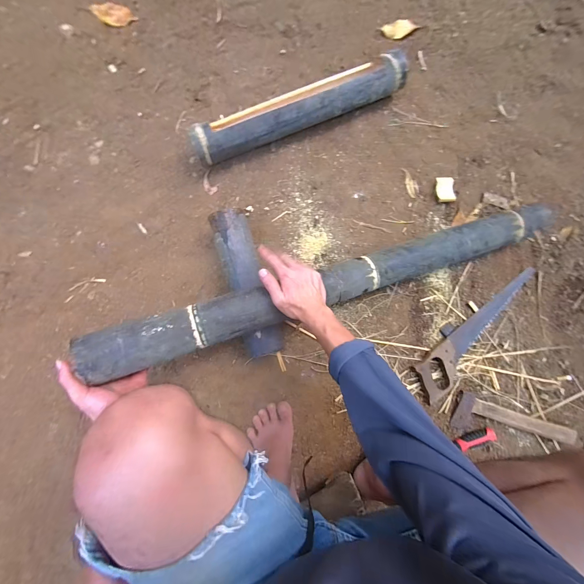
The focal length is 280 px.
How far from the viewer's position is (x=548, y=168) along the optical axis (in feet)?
2.319

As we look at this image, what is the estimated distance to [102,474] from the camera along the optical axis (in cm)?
22.9

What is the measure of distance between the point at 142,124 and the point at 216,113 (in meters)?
0.168

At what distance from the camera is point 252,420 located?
0.654m

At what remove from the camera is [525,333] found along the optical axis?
0.672 metres

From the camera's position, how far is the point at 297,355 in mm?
667

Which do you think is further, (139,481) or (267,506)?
(267,506)

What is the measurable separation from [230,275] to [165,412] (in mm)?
362

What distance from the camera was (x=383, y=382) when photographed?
0.385 m

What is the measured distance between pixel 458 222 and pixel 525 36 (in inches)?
20.56

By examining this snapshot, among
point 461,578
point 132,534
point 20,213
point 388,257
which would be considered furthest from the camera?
point 20,213

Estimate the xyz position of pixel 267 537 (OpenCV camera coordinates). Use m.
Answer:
(-0.027, 0.294, 0.337)

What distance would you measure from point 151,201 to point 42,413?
52.5cm

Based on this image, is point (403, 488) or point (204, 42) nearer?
point (403, 488)

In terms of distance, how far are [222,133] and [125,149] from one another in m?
0.252

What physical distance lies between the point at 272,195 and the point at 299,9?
0.451 m

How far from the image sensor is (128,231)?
2.181ft

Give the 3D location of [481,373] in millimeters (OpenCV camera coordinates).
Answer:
(466, 201, 666)

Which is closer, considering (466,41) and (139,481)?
(139,481)

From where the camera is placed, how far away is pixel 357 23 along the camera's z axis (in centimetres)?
69.2

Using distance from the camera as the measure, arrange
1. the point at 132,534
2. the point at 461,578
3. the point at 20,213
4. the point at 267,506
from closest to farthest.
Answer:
the point at 461,578, the point at 132,534, the point at 267,506, the point at 20,213

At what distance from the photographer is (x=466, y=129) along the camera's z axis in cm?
69.6

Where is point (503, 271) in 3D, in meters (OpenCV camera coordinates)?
(0.541, -0.052, 0.691)
